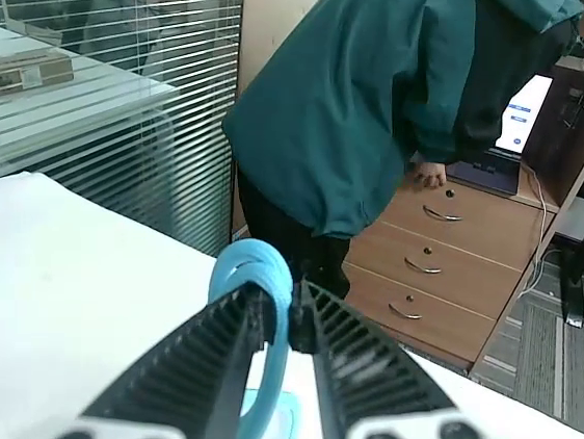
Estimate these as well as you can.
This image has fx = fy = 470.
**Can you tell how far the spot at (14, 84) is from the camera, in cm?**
Around 68.4 cm.

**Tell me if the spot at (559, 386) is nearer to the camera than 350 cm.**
Yes.

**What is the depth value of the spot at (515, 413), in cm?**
Around 49.5 cm.

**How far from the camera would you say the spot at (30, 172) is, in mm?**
Around 756 mm.

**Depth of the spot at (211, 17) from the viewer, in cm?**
Around 97.4 cm.

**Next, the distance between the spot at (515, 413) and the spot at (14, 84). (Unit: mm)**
Around 775 mm.

